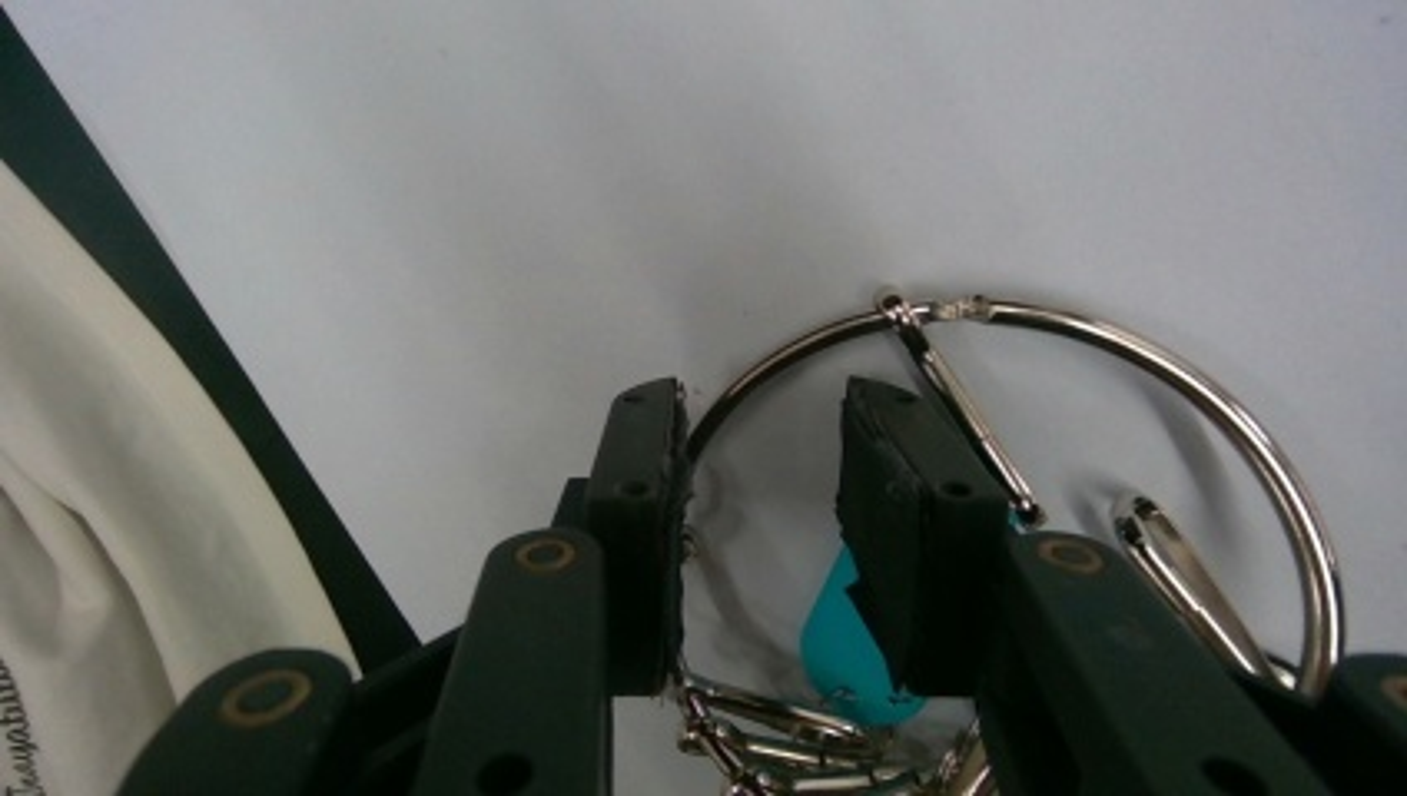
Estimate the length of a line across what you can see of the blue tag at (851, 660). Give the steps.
Physical size: about 2.2 cm
Edges: (820, 597), (884, 725)
Size in pixels = sqrt((884 - 820)^2 + (725 - 597)^2) = 143 px
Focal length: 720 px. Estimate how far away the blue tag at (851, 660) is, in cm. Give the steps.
Depth = focal length * physical size / size in pixels = 720 * 2.2 / 143 = 11.1 cm
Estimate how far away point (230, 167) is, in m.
0.128
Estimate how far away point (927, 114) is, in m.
0.098
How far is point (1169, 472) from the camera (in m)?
0.103
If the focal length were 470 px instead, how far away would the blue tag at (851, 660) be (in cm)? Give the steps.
Depth = focal length * physical size / size in pixels = 470 * 2.2 / 143 = 7.2 cm
